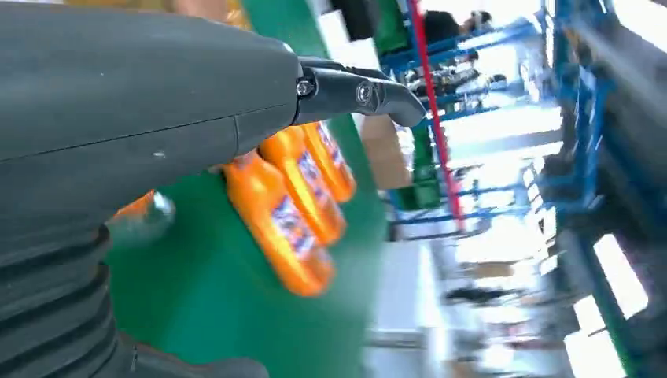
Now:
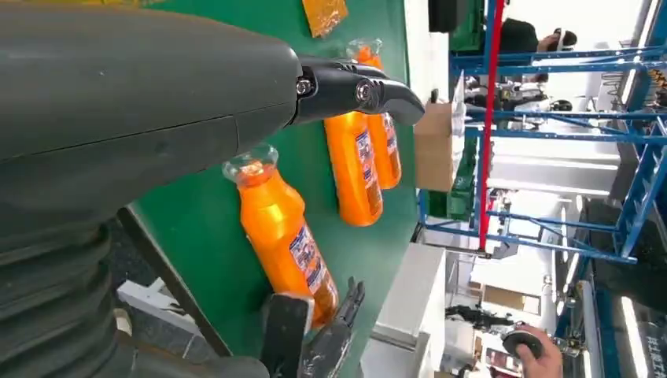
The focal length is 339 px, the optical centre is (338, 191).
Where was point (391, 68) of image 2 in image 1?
hidden
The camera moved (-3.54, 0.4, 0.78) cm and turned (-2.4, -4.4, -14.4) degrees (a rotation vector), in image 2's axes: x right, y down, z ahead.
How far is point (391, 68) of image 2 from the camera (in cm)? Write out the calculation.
In image 1: hidden, so can't triangulate
Depth by eye ≈ 77.2 cm
